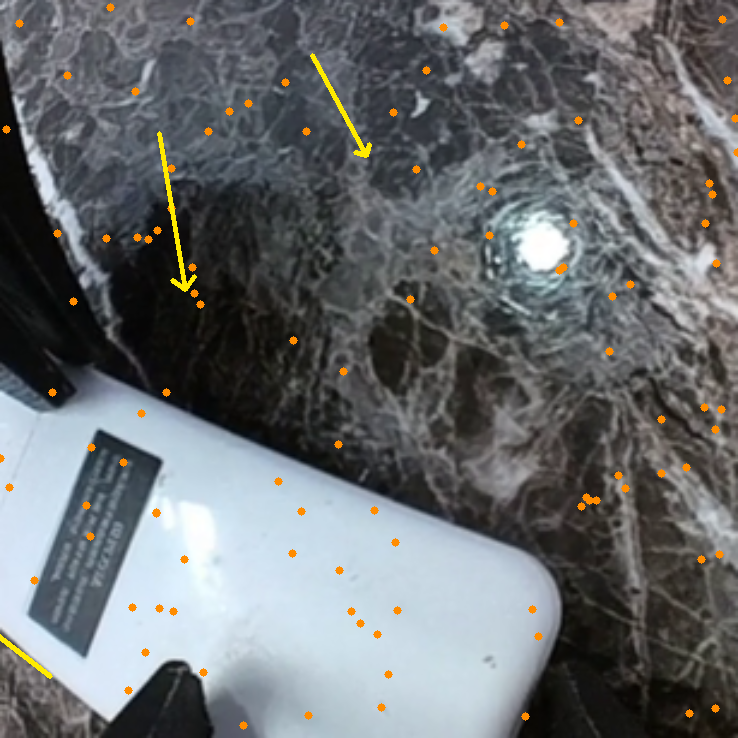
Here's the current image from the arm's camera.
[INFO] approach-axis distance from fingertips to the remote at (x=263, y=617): 0.9 centimetres
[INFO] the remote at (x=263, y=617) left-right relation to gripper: left
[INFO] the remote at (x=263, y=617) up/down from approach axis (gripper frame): up: 0.8 centimetres
